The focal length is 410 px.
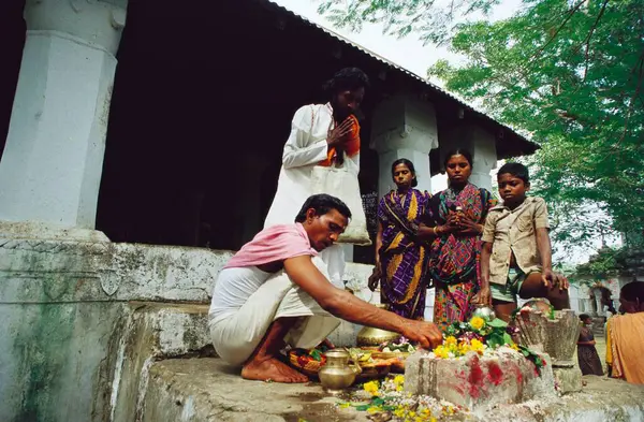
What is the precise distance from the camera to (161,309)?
8.77 feet

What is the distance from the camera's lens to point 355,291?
4152 millimetres

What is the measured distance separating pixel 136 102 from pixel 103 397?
520cm

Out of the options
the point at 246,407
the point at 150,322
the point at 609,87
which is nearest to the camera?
the point at 246,407

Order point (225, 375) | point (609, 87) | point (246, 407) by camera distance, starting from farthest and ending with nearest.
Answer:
point (609, 87)
point (225, 375)
point (246, 407)

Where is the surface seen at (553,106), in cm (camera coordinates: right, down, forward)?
(447, -201, 799)

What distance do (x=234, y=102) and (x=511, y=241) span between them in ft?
16.9

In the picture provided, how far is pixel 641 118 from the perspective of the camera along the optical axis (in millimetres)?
6316

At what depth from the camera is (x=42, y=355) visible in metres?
2.83

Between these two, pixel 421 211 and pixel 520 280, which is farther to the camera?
pixel 421 211

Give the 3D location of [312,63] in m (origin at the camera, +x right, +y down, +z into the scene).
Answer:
(-0.12, -2.00, 5.63)

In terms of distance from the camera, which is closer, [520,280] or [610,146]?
[520,280]

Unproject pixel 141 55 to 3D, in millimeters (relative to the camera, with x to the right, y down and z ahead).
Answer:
(-2394, -2060, 5469)

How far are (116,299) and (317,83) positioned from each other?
4.23 m

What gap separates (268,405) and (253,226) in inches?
252

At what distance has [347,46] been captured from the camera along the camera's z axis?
4.84 meters

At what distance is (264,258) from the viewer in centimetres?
219

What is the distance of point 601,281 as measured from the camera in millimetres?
15453

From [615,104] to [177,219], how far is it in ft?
26.8

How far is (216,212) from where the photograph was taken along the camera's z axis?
9.37m

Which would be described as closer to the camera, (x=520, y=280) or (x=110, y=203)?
(x=520, y=280)

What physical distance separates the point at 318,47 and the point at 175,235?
5.11m

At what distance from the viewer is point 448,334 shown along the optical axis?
2021 millimetres
